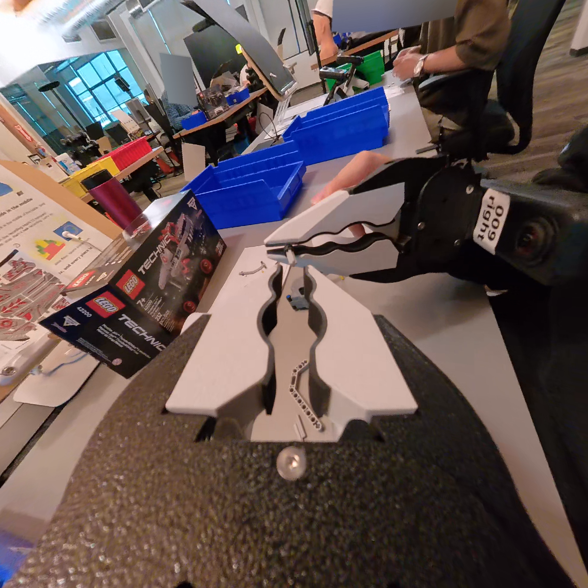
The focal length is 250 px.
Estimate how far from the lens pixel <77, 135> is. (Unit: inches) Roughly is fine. 78 in.
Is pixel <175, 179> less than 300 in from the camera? Yes.
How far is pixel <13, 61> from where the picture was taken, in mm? 4482 mm.
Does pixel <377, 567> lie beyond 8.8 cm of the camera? No.
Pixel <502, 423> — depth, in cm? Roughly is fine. 20 cm.
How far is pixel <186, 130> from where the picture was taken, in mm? 2895 mm.
